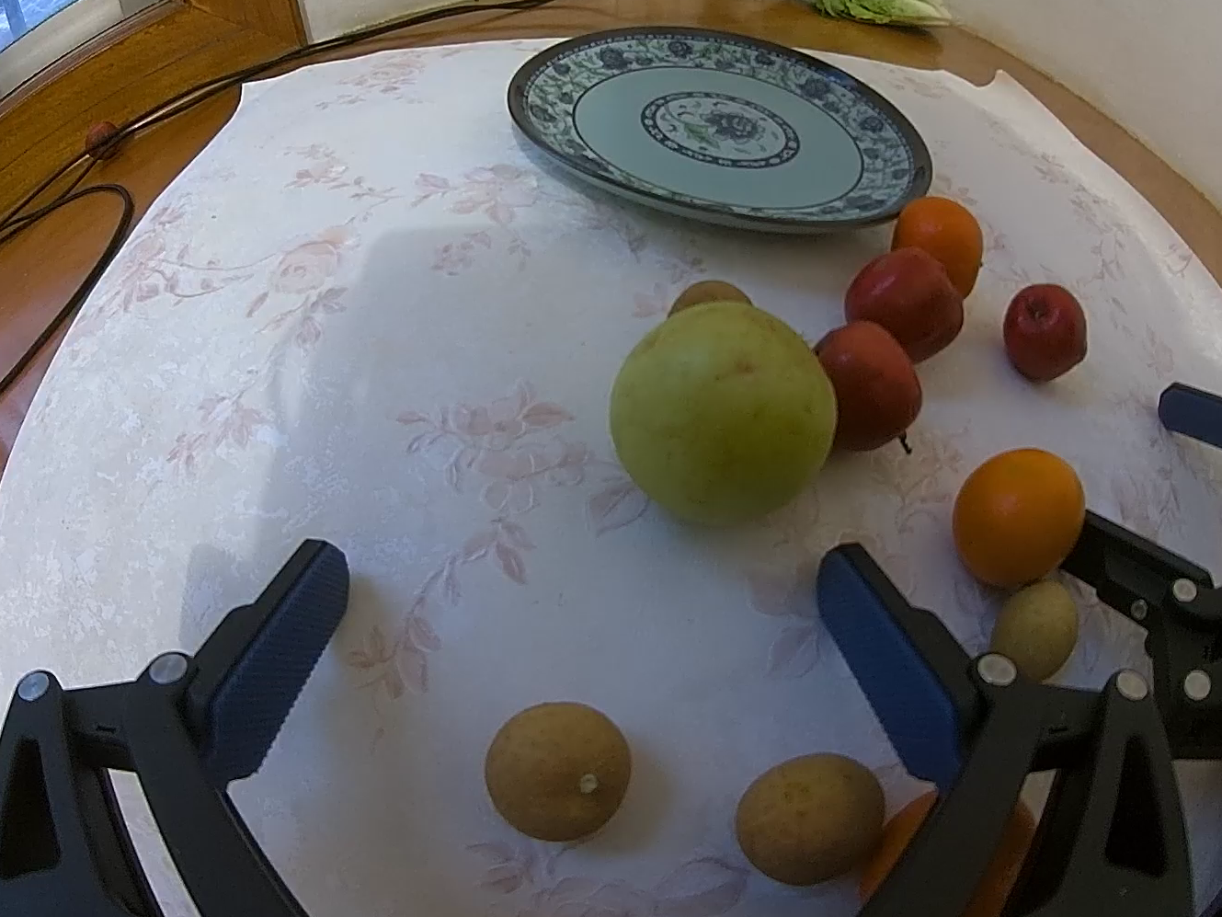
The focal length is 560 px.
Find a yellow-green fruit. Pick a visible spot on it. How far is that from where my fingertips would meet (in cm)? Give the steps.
Where the fingertips would meet: at (579, 533), depth: about 13.1 cm
Yellow-green fruit: at (720, 403), depth: about 9.2 cm
Forward = object depth - fingertip depth = 9.2 - 13.1 = -3.9 cm
Right of the fingertips: about 2.4 cm
Down from the fingertips: about -3.2 cm
Distance = sqrt(forward^2 + right^2 + down^2) = sqrt((-3.9)^2 + 2.4^2 + (-3.2)^2) = 5.6 cm
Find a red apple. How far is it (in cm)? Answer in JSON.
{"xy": [1042, 325], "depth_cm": 12.9}
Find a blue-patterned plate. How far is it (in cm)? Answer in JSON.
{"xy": [689, 120], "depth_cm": 22.2}
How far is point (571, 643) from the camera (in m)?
0.101
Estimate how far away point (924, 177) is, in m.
0.178
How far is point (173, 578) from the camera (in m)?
0.104
